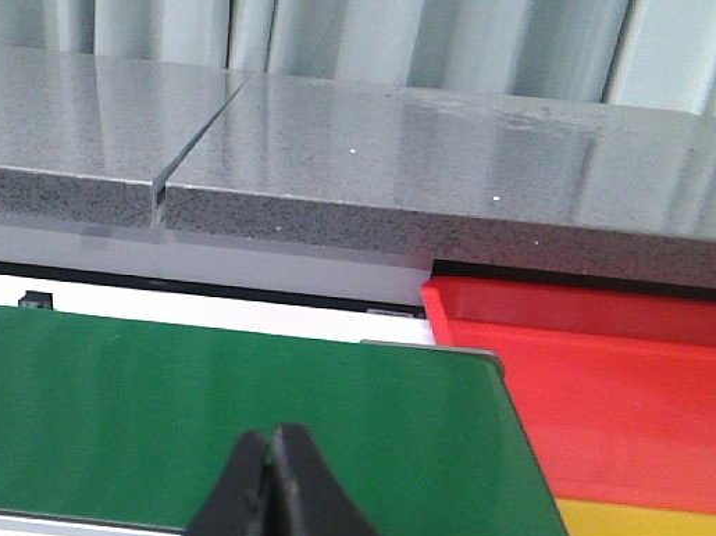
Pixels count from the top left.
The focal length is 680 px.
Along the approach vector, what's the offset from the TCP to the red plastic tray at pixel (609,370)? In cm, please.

34.2 cm

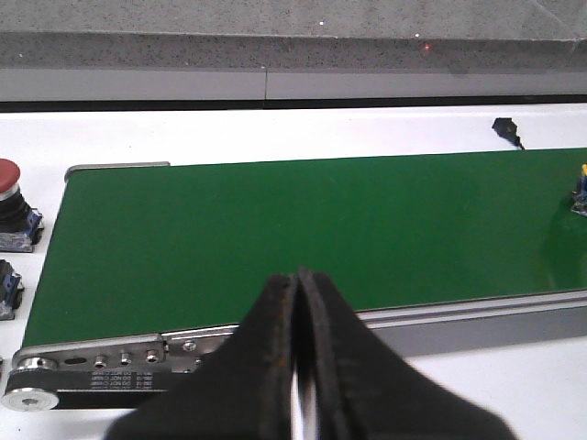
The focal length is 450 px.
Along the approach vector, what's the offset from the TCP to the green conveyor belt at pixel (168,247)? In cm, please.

18.6 cm

